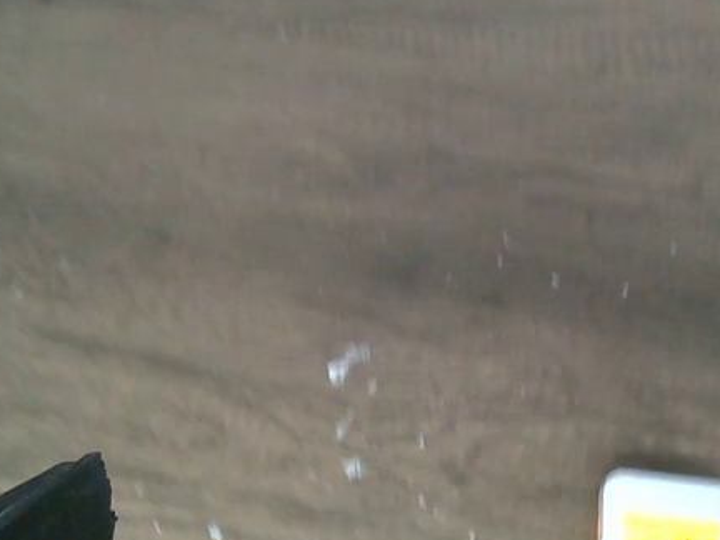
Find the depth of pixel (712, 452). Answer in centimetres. 26.5 centimetres from the camera.
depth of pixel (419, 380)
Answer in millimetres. Looks like 294 millimetres.
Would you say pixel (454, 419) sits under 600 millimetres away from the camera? Yes
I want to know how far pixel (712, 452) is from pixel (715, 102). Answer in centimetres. roughly 18.6 centimetres
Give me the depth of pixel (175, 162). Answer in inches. About 14.0 inches from the camera.
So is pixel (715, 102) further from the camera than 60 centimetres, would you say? No
